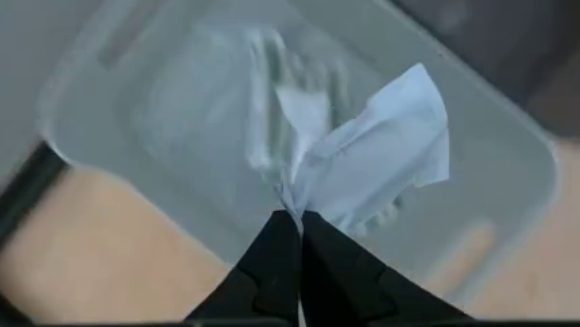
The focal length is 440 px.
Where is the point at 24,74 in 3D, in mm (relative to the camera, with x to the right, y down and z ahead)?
(-186, -62, 288)

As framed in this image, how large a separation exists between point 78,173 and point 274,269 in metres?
0.225

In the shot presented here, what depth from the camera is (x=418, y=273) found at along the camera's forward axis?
0.268 m

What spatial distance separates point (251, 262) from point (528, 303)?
0.251m

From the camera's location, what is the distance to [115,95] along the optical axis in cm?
25.0

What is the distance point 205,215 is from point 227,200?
0.62 inches

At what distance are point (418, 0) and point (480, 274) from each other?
0.163 meters

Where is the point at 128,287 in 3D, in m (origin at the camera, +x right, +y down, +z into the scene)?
(-0.102, 0.077, 0.268)

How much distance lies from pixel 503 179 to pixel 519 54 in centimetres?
7.1

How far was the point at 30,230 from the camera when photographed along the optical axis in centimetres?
26.3

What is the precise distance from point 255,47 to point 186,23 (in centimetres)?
4.3

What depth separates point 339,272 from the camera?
0.244 ft

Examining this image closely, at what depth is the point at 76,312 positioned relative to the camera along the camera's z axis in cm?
26.9

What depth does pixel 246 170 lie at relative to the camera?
259mm

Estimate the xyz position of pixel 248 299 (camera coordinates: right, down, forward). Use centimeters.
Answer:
(-0.6, 2.0, 6.4)

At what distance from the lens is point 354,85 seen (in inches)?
10.02

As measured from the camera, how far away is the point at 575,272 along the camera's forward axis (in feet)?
0.881

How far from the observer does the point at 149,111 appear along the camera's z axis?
255 millimetres
